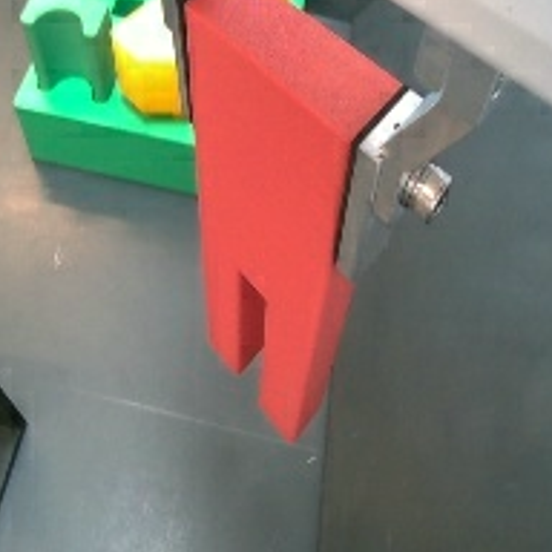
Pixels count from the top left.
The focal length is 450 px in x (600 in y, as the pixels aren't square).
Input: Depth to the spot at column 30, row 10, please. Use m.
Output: approx. 0.326 m
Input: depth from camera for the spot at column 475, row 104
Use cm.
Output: approx. 9.6 cm
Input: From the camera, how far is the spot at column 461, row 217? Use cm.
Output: approx. 31.4 cm
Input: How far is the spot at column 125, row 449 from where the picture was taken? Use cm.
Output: approx. 30.7 cm
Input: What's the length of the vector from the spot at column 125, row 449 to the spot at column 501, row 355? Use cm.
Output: approx. 24.3 cm
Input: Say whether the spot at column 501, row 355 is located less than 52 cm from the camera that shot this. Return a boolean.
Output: true
